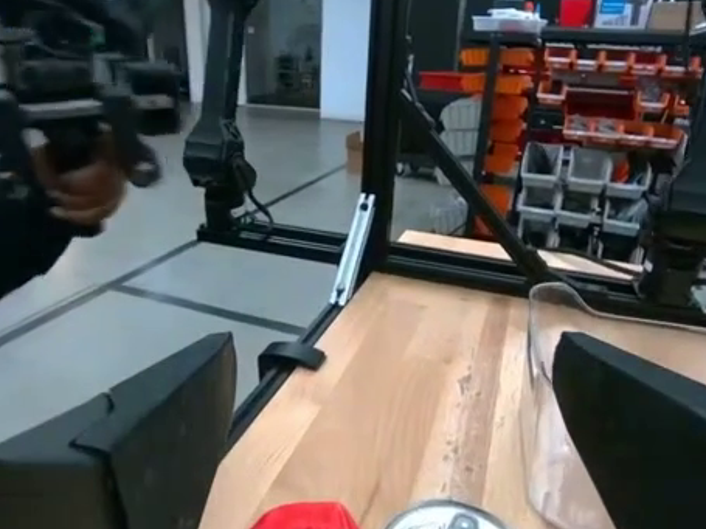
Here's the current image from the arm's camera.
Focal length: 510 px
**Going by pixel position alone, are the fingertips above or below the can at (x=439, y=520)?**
above

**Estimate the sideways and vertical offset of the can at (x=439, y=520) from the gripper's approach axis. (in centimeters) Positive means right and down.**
[4.5, 18.6]

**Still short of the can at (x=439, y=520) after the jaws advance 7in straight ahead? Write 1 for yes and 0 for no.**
0

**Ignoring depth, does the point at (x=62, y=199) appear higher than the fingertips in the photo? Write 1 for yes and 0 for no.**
1

